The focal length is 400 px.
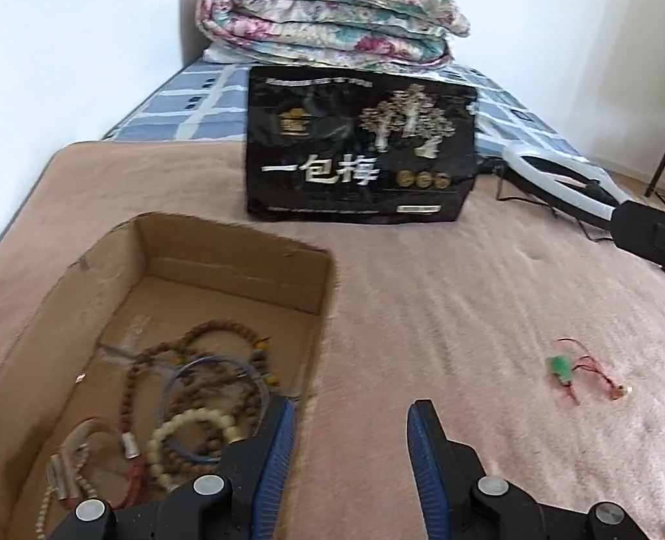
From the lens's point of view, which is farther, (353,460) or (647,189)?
(647,189)

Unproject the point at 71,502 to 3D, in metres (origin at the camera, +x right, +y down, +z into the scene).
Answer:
(-0.140, 0.117, 0.150)

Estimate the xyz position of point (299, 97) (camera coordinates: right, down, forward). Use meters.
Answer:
(-0.032, -0.162, 0.350)

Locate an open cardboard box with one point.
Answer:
[321,289]

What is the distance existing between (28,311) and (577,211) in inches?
25.23

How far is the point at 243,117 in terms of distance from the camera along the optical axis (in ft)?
2.105

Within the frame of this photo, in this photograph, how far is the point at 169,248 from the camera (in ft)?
0.973

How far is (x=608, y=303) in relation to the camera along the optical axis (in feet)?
1.204

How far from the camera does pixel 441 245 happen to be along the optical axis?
1.312ft

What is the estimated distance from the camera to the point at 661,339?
1.088ft

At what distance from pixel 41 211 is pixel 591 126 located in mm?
2131

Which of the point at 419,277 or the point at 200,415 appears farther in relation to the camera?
the point at 419,277

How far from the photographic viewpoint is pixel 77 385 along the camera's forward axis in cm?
22.9

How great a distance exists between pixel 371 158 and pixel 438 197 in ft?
0.273

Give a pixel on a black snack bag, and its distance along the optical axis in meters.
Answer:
(360,165), 0.387 meters

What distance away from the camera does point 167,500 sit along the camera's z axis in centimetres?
6.8

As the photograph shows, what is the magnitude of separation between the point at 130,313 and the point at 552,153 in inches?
28.49

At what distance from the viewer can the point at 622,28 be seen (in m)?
1.236

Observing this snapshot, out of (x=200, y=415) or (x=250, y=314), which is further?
(x=250, y=314)
